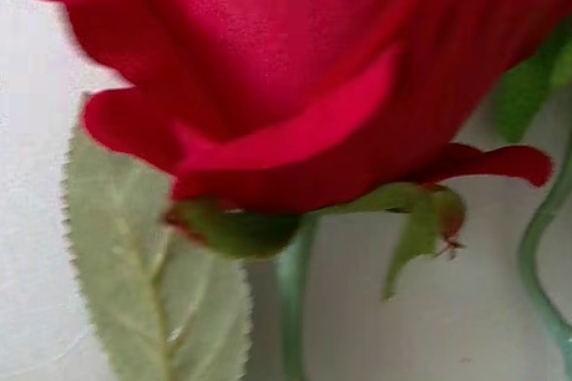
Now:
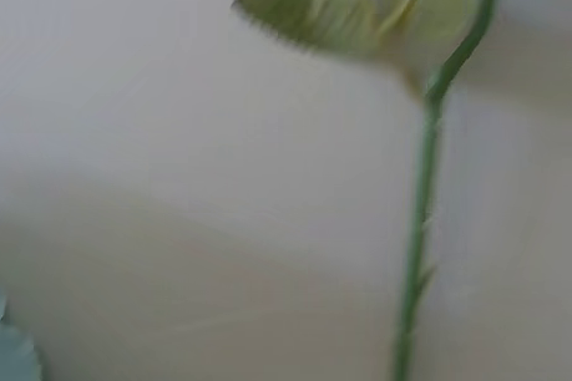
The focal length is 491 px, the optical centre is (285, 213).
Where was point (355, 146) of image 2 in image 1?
out of view
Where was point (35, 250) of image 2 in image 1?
out of view
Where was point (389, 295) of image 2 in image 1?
out of view
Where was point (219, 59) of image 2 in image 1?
out of view
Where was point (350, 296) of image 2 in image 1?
out of view
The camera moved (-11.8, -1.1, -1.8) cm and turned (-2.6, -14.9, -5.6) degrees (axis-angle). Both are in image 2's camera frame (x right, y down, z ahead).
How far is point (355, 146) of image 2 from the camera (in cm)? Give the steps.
In image 1: out of view, so can't triangulate
Depth ≈ 15.9 cm
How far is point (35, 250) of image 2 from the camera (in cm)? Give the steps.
In image 1: out of view, so can't triangulate
Depth ≈ 17.8 cm
